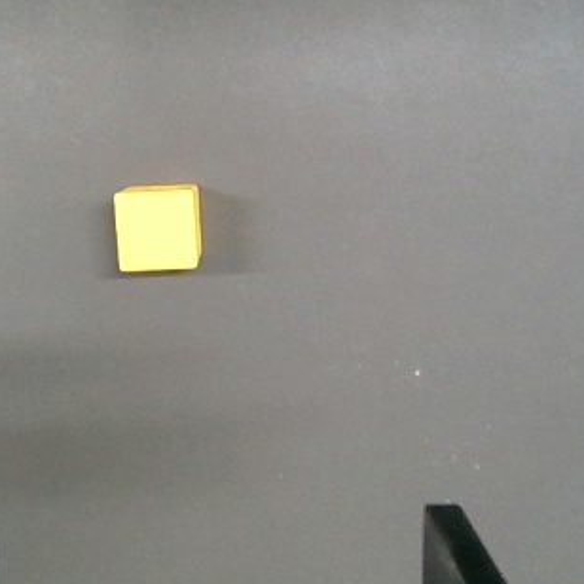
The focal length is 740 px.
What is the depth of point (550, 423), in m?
0.54
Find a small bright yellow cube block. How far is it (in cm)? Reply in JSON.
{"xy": [158, 230], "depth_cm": 46.0}
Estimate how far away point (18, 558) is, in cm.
55.7
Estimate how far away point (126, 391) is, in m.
0.53
